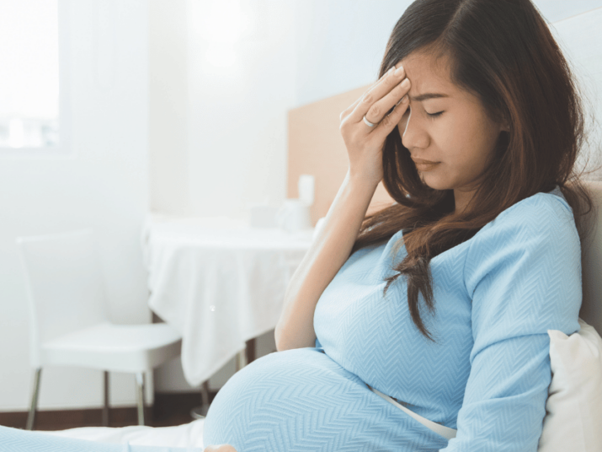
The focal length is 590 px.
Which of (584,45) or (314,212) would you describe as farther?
(314,212)

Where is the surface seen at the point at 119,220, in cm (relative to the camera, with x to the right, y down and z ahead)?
(-82, -2, 269)

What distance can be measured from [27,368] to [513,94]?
2.54 m

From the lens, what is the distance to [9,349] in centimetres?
270

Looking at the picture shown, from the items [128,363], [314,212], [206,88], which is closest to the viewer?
[128,363]

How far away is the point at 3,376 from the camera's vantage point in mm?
2692

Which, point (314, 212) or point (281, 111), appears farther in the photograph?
point (281, 111)

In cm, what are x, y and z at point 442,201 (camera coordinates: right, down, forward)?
(28, -5, 117)

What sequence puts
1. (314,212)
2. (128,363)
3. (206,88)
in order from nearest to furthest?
(128,363) < (314,212) < (206,88)

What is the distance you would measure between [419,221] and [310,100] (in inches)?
78.2

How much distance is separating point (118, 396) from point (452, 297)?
2245 millimetres

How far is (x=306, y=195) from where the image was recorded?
273 cm

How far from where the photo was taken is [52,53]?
291cm

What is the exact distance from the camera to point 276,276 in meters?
1.96

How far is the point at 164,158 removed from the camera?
10.7ft

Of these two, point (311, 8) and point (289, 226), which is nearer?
point (289, 226)

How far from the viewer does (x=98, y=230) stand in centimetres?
269

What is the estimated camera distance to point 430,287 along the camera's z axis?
0.86 m

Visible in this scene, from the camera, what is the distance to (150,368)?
2.21 meters

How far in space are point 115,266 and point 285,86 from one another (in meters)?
1.41

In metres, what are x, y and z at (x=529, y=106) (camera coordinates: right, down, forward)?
(0.34, -0.18, 0.86)

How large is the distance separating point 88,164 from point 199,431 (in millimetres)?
1697

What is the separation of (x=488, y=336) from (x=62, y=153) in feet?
8.33
